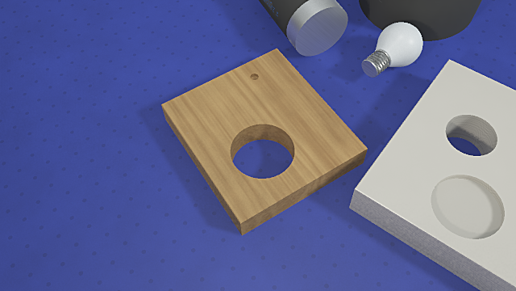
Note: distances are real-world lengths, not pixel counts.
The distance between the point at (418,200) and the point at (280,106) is 4.8 inches.
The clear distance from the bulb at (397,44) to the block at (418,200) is 0.9 inches.
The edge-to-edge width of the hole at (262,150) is 1.8 inches.
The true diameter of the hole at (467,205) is 1.8 inches.
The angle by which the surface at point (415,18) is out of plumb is 2°.
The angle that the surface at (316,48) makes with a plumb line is 0°.
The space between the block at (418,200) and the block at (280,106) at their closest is 0.4 inches.
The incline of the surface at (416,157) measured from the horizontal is 0°.
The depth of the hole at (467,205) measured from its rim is 0.2 inches.
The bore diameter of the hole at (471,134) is 1.4 inches.
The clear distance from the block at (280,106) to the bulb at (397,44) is 1.9 inches.
